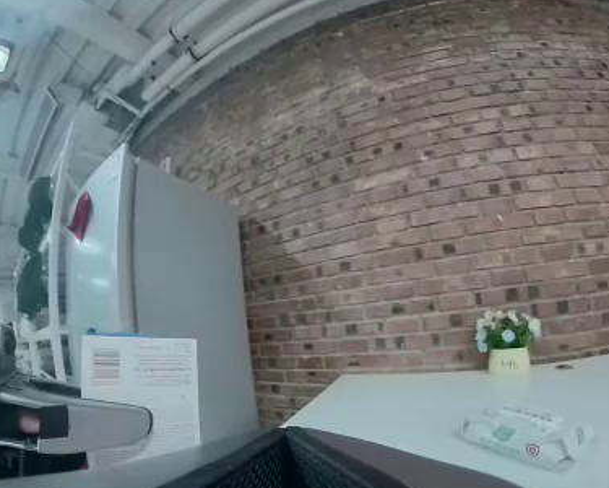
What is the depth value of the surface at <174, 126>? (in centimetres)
Maybe 158.1cm.
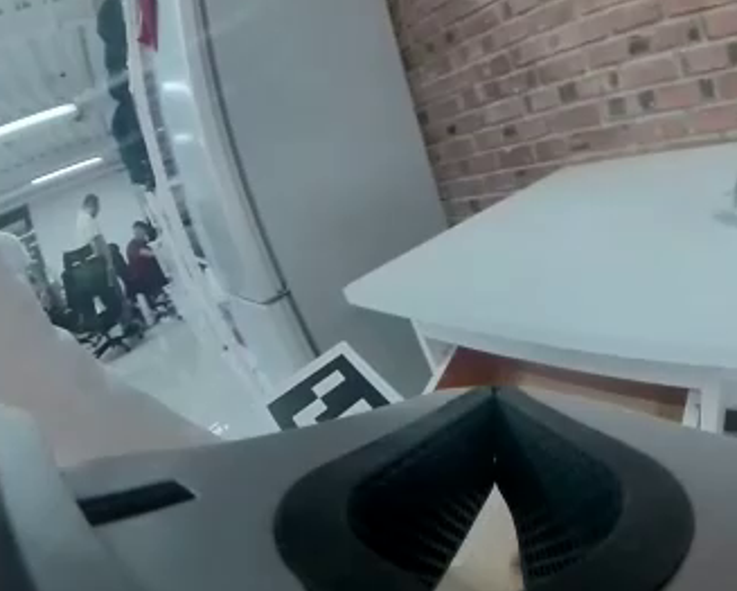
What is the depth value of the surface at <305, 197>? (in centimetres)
Maybe 72.5cm.
